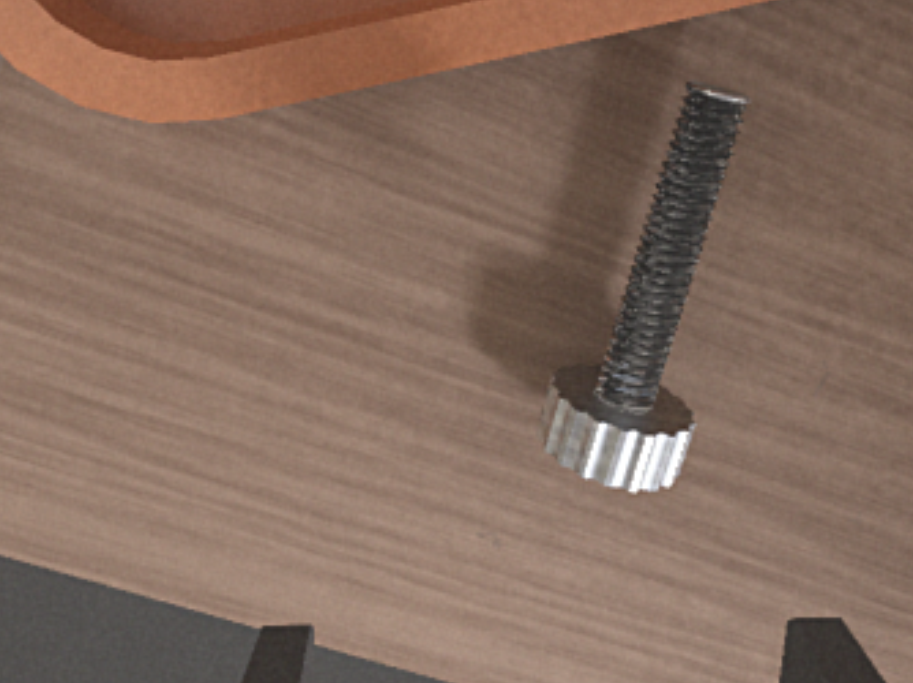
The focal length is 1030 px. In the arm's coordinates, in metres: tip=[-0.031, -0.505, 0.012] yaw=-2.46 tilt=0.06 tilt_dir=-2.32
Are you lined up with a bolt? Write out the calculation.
Bolt: at (621, 402)
Going straight down, the gripper lands at: (491, 418)
Offset right in the picture: about 0.015 m
Offset up in the picture: about 0.009 m
Picture right, in the arm's axes = (cos(yaw), sin(yaw)) = (cos(-2.46), sin(-2.46)) = (-0.777, -0.630)
Picture up, in the arm's axes = (-sin(yaw), cos(yaw)) = (0.630, -0.777)
Move = offset right * picture right + offset up * picture up = 0.015 * (-0.777, -0.630) + 0.009 * (0.630, -0.777) = (-0.006, -0.016) m
Goal = tip + move = (-0.031, -0.505) + (-0.006, -0.016) = (-0.037, -0.521) m
Length of the move = sqrt((-0.006)^2 + (-0.016)^2) = 0.017 m
Lined up (within 0.02 m)? 0.017 < 0.02, so yes
